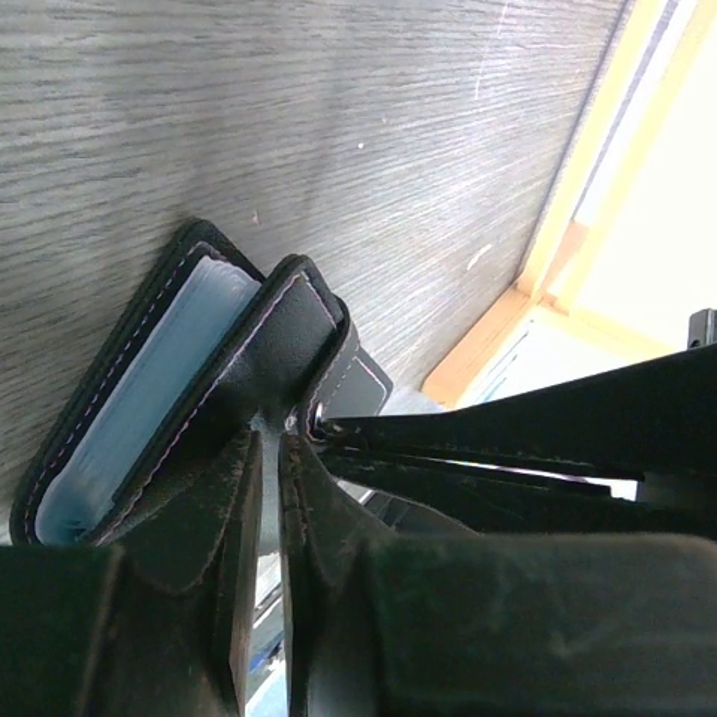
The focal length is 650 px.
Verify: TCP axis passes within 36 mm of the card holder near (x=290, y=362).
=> yes
